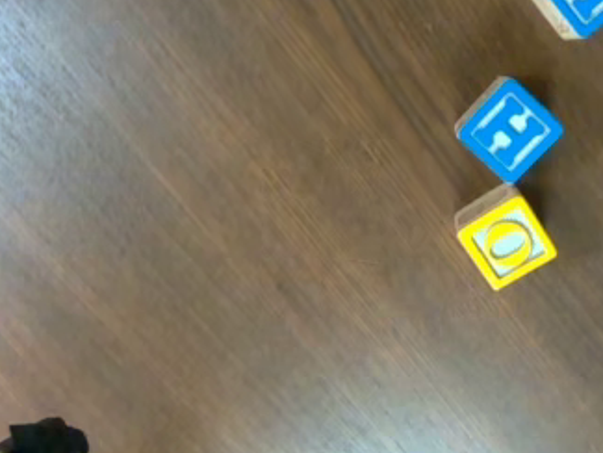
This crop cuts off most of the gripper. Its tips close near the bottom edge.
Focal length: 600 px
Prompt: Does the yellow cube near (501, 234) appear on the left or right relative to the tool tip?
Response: right

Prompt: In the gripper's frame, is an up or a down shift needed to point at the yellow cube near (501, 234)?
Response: down

